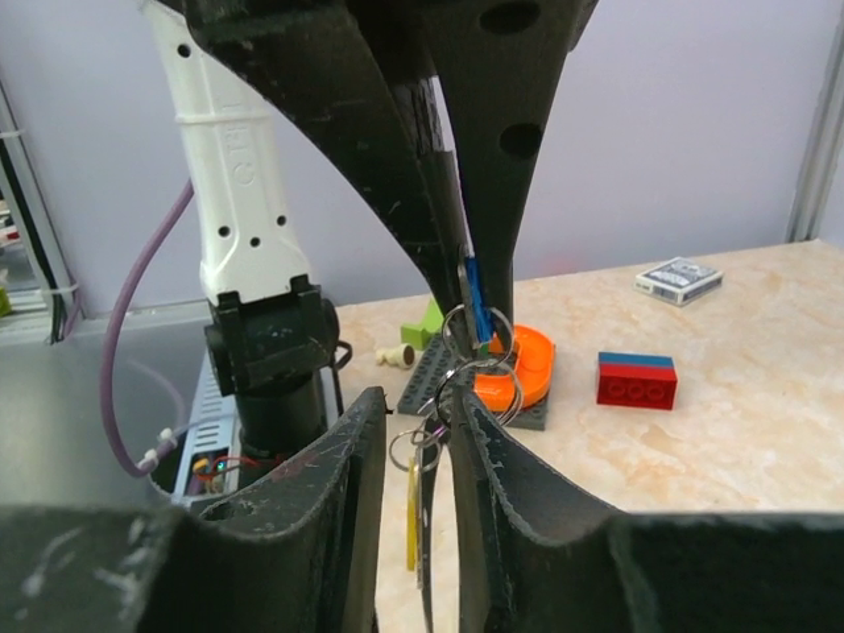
Q1. If the red-and-blue brick at [637, 380] and the blue key at [475, 298] were packed into a tray keeping their left-to-right order from the photo, which end would the red-and-blue brick at [637, 380] go in, left or right?
1. left 2. right
A1. 2

Q2. If the red-and-blue brick at [637, 380] rolls and bumps the blue key at [475, 298], does the blue key at [475, 298] get pushed right or left as the camera sees it?
1. right 2. left
A2. 2

Q3. If a photographer sorted just the blue key at [475, 298] and the red-and-blue brick at [637, 380] into near and far layers, would the blue key at [475, 298] go in the background or the foreground?
1. the background 2. the foreground
A3. 2

Q4. Suppose a sound pulse were emitted from the camera. Which would it hit sooner, the red-and-blue brick at [637, 380] or the blue key at [475, 298]?
1. the blue key 2. the red-and-blue brick
A4. 1

